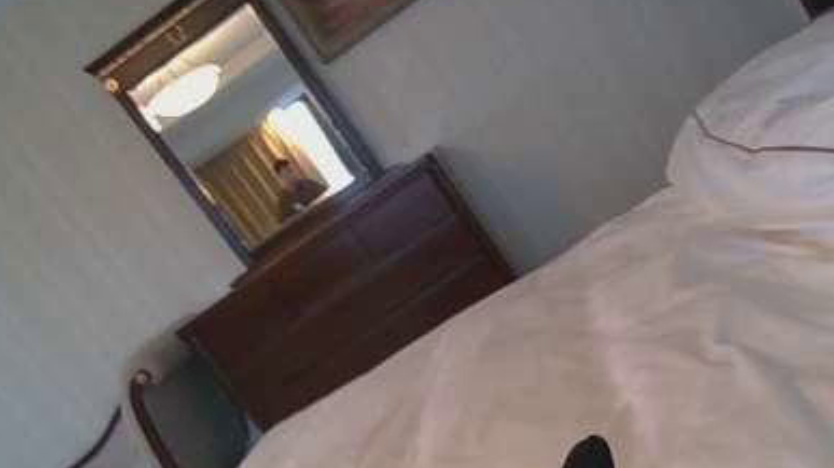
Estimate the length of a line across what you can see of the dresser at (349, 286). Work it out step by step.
Real size ≈ 111.9 cm
Opposite edges: (215, 370), (469, 211)
Apparent size = √((469 - 215)² + (370 - 211)²) = 300 px
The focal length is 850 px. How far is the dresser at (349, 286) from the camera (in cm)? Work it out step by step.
Depth = focal length · real size / apparent size = 850 · 111.9 / 300 = 317.1 cm
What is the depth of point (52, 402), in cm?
362.0
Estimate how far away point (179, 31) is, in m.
3.245
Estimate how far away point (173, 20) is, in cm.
321.7
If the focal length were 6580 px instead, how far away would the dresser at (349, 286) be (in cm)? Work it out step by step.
Depth = focal length · real size / apparent size = 6580 · 111.9 / 300 = 2454.3 cm
